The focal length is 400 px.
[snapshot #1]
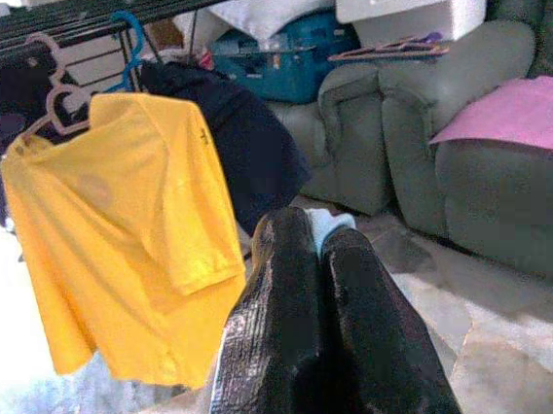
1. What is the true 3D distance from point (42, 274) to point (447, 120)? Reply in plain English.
Roughly 966 mm.
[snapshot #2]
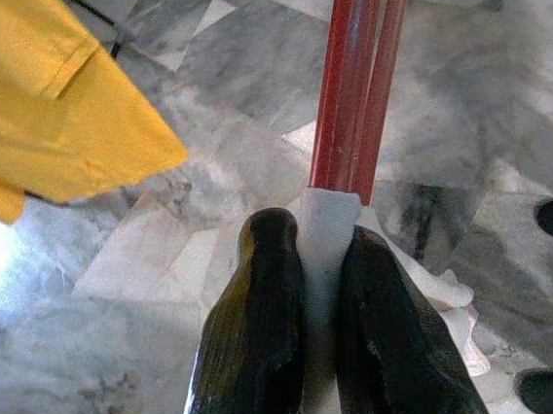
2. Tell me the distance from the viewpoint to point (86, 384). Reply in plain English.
Looks like 900 mm.
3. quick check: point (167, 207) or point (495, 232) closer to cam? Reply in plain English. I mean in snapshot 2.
Point (495, 232) is closer.
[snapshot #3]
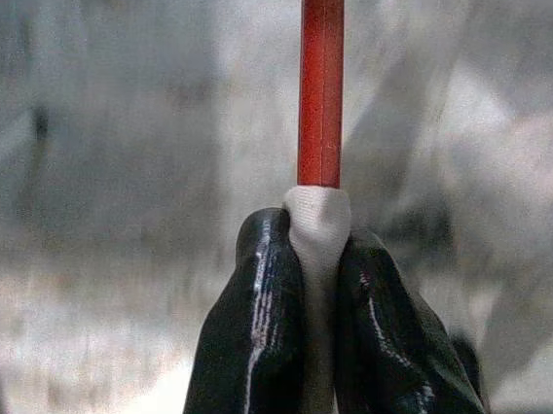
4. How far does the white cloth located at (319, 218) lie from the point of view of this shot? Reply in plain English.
76 mm.
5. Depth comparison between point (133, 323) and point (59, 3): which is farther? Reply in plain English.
I'd go with point (59, 3).
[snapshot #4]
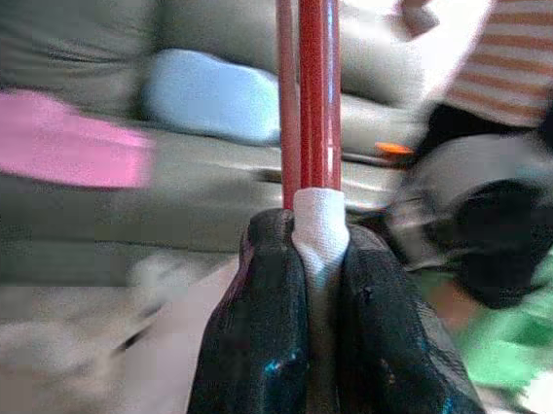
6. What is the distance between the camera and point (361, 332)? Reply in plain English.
That's 60 mm.
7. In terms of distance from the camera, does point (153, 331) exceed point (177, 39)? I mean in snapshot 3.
no
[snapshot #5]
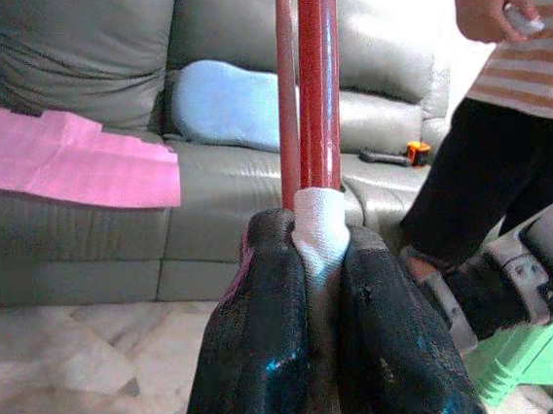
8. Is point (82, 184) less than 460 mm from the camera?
no
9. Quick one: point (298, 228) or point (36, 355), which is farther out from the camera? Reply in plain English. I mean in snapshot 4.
Looks like point (36, 355).
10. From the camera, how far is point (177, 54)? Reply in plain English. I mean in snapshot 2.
It's 1110 mm away.
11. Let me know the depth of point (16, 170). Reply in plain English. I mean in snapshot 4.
I'd say 850 mm.
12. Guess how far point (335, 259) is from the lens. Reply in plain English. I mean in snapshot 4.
The camera is 76 mm from point (335, 259).
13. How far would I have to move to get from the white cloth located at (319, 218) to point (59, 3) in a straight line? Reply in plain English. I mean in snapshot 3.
Approximately 1008 mm.
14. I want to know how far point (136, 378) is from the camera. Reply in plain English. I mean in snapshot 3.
Looks like 649 mm.
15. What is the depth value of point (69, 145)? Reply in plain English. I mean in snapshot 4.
Depth: 977 mm.
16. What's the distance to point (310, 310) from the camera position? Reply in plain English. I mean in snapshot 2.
Point (310, 310) sits about 76 mm away.
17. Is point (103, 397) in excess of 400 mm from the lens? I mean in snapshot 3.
yes
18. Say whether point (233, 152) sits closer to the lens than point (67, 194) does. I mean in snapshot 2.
no
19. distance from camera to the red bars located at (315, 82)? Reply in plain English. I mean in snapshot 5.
I'd estimate 91 mm.
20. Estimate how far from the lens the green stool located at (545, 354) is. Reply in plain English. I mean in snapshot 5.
Depth: 1050 mm.
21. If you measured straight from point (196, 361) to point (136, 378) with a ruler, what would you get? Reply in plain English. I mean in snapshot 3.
I get 675 mm.
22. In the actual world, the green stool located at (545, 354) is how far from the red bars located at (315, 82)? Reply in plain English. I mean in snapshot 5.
Around 1280 mm, point to point.
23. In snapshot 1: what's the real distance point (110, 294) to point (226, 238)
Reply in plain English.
My estimate is 272 mm.
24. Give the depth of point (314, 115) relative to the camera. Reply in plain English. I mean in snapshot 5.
Around 90 mm.
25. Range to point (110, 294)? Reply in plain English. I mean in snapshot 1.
It's about 731 mm away.
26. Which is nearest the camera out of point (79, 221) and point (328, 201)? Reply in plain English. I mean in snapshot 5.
Point (328, 201) is closest.
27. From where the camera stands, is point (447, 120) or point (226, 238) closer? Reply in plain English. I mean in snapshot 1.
Point (226, 238) sits closer.
